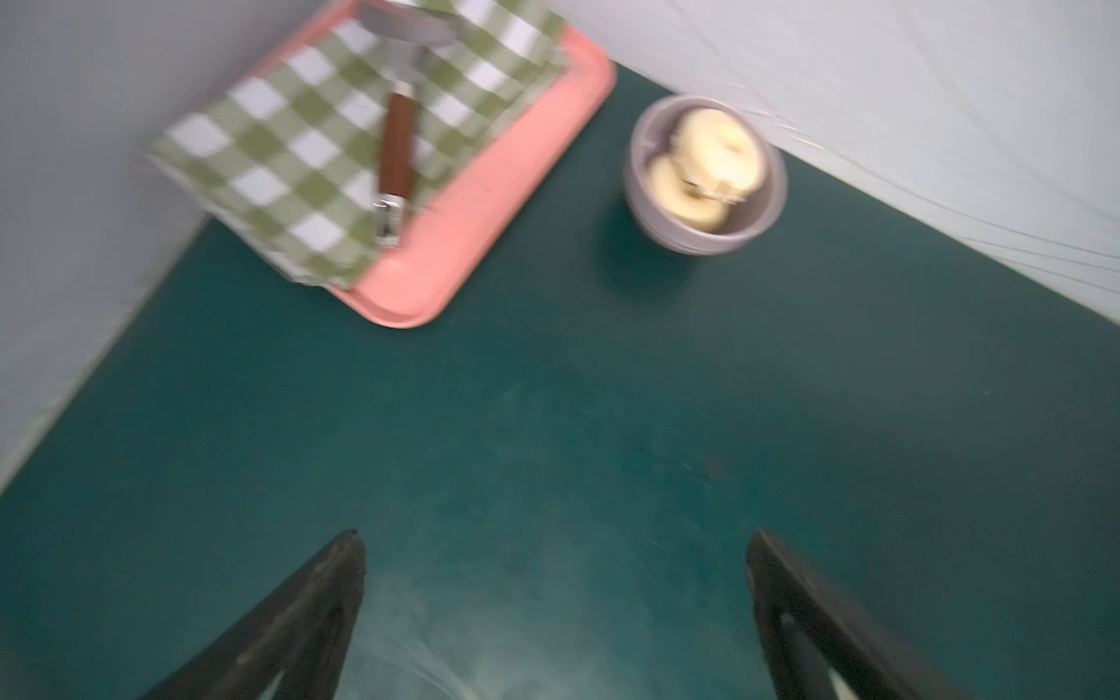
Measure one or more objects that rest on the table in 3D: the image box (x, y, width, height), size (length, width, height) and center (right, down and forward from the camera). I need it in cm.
purple bowl: [624, 96, 164, 160], [11.7, 10.4, 7.7], [9.4, -11.4, 30.5] cm

